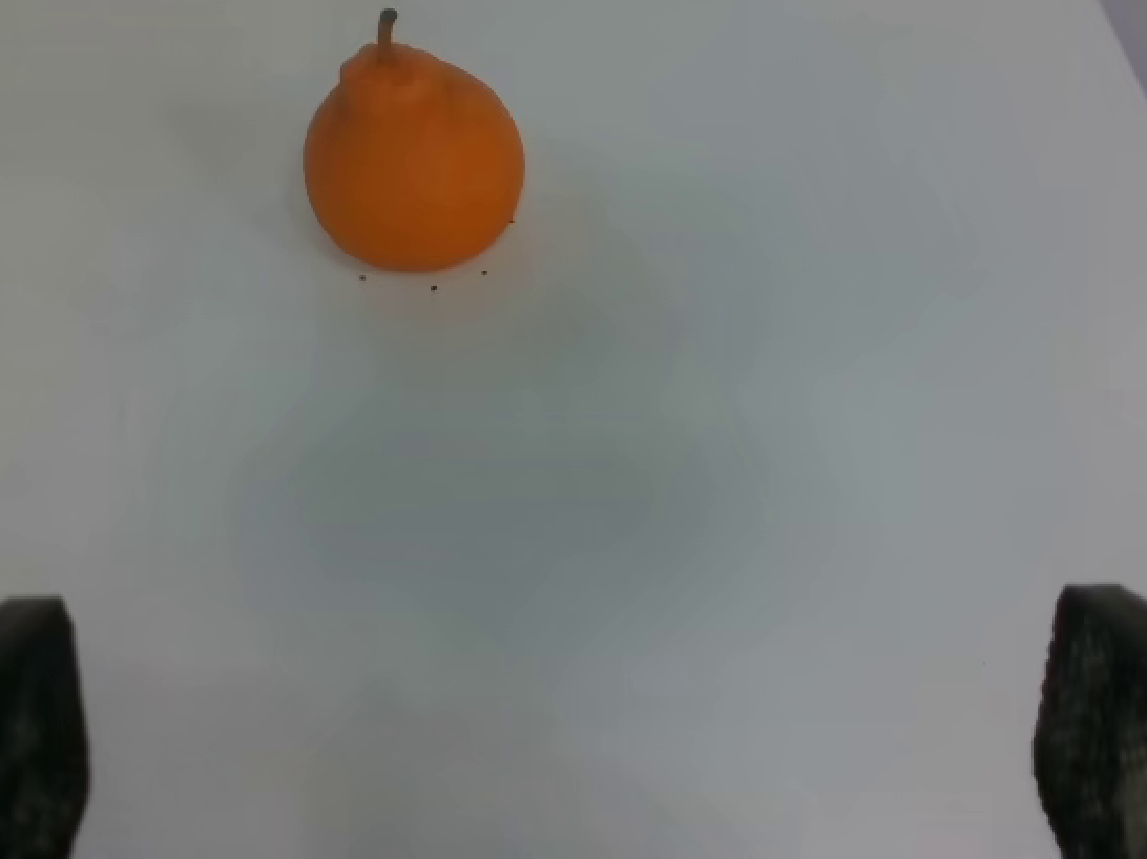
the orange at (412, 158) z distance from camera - 46.5cm
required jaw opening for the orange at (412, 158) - 8.5cm
